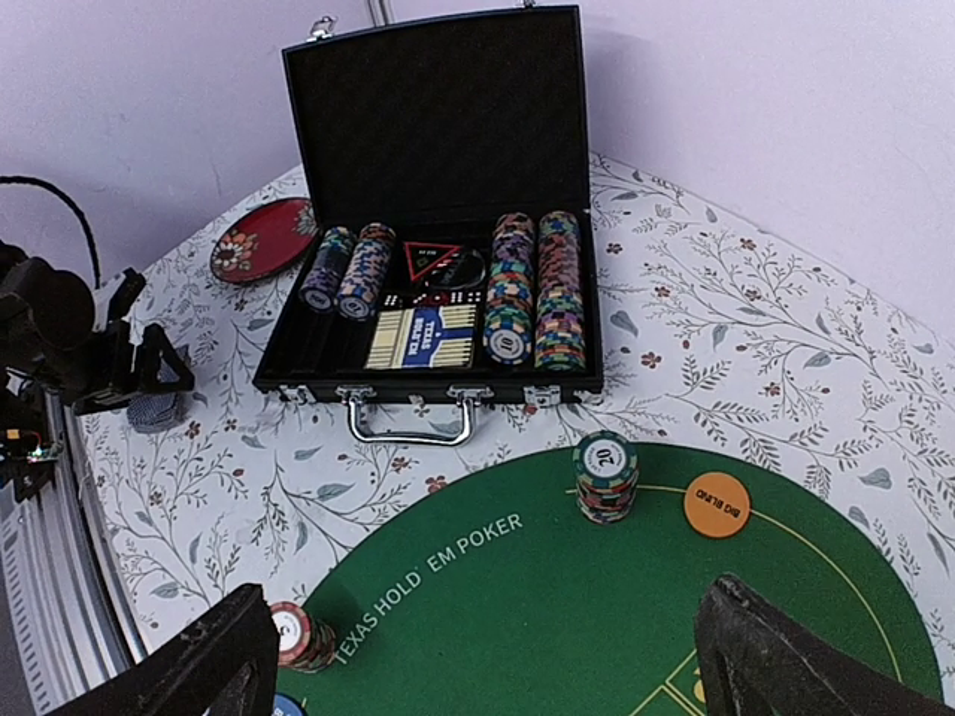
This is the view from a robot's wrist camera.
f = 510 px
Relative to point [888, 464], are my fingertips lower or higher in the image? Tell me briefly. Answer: In the image, the fingertips appear lower than point [888, 464].
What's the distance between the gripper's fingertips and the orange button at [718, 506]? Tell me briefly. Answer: About 0.281 m.
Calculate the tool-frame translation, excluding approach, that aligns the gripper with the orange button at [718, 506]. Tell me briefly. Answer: It's 0.165 m to the right and 0.142 m down.
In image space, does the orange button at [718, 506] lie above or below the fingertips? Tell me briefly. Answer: The orange button at [718, 506] appears above the fingertips in the image.
